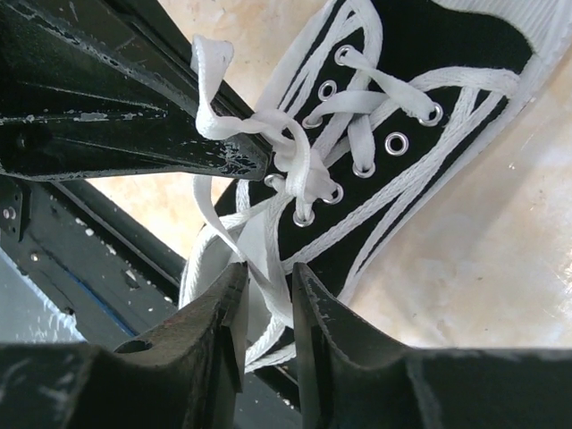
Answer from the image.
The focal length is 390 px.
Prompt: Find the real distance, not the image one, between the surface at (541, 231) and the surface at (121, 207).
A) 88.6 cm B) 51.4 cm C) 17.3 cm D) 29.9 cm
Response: D) 29.9 cm

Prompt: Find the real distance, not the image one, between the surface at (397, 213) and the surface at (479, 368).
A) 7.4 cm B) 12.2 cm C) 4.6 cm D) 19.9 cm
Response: B) 12.2 cm

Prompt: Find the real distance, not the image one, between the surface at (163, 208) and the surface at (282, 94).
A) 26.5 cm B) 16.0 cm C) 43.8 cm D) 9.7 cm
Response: B) 16.0 cm

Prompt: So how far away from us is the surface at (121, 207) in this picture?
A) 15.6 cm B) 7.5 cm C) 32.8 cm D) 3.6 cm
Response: C) 32.8 cm

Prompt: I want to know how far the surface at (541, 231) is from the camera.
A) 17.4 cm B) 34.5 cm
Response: A) 17.4 cm

